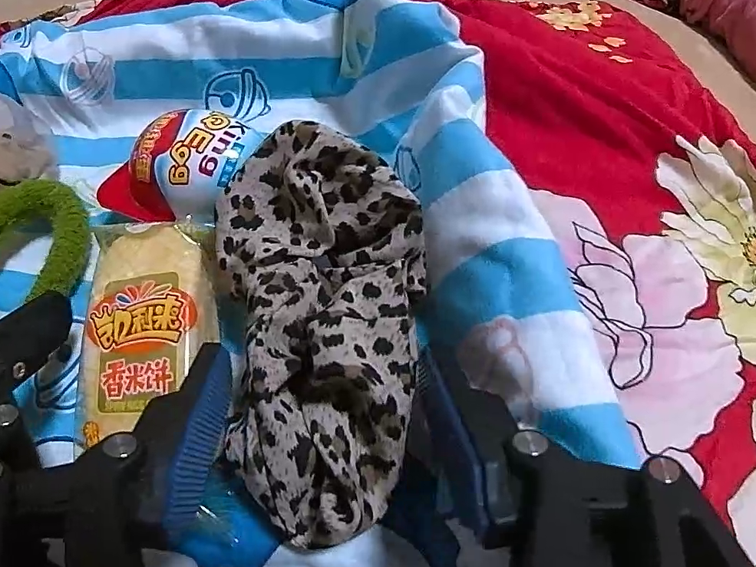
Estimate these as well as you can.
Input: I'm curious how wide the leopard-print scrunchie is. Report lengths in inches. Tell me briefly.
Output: It's about 1.6 in across.
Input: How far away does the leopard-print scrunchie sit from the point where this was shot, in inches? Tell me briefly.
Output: Roughly 5.3 in.
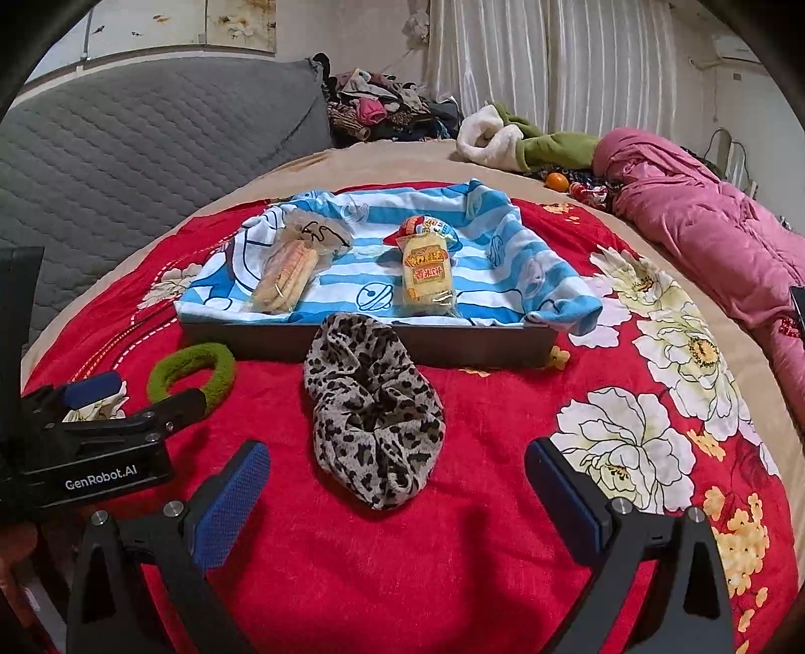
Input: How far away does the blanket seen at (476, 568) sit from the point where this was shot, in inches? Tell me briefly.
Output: Roughly 4.5 in.
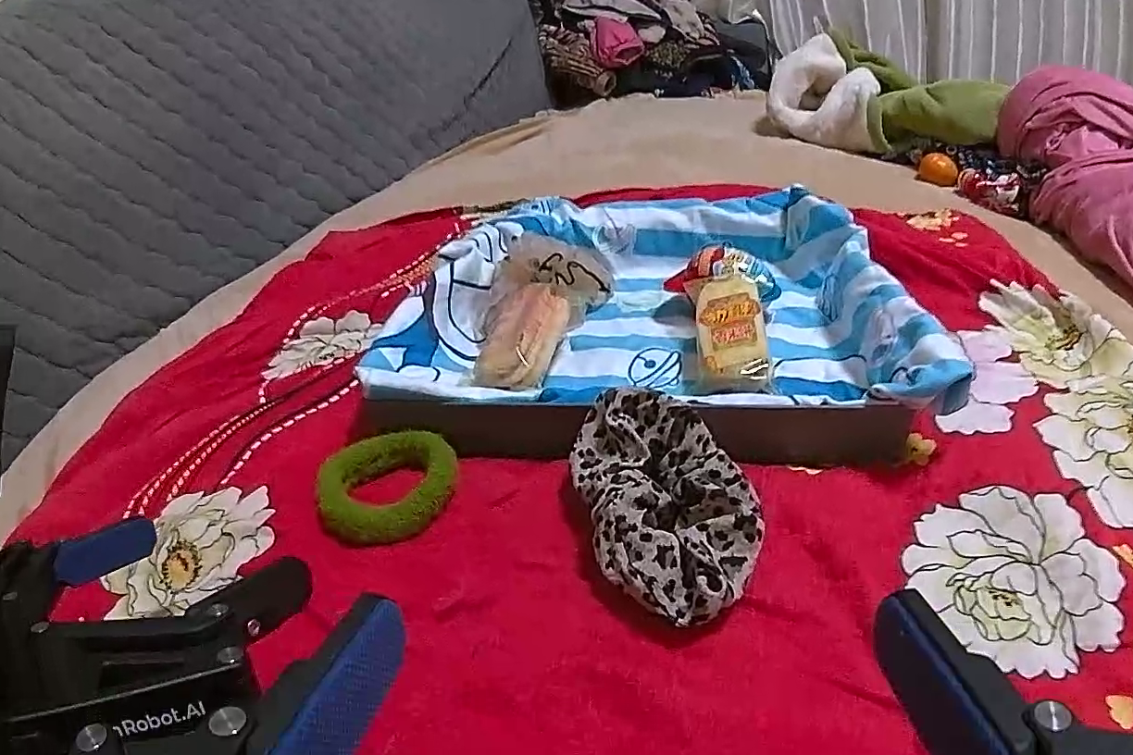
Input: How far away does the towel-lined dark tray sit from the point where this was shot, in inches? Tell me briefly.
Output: Roughly 10.7 in.
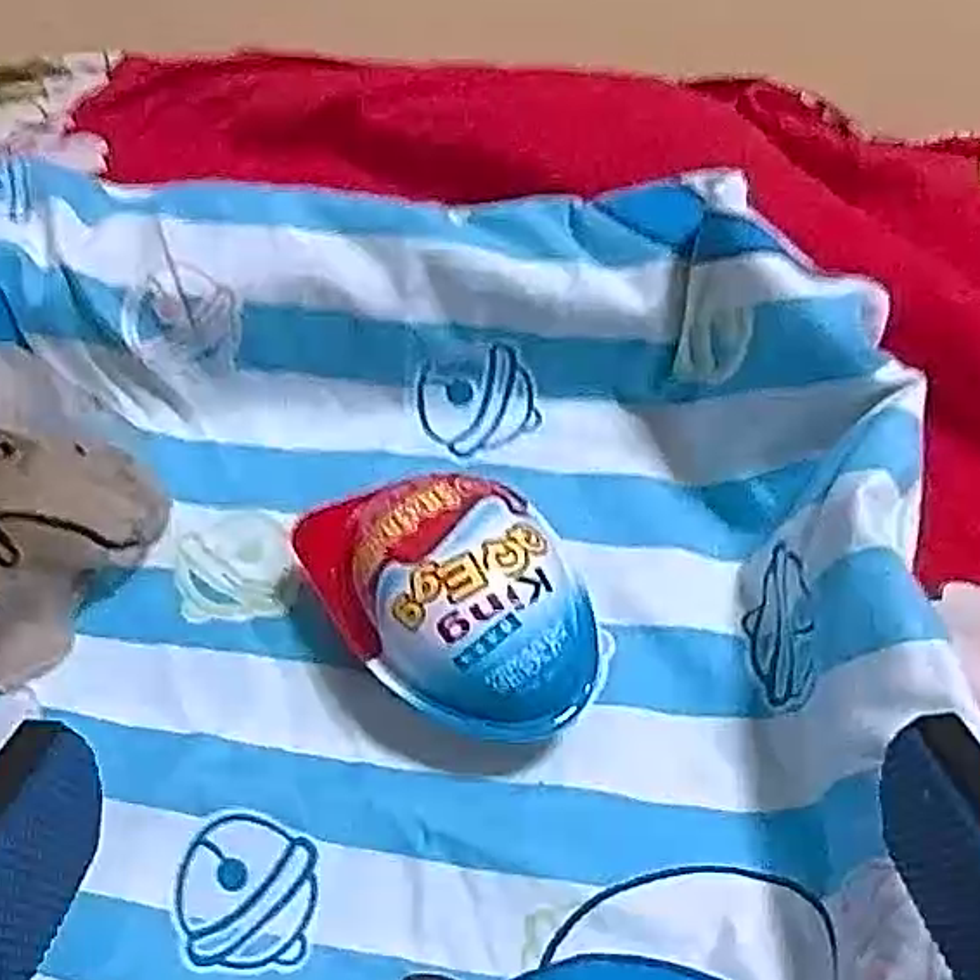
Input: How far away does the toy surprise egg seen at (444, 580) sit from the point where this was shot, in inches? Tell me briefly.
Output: Roughly 8.7 in.
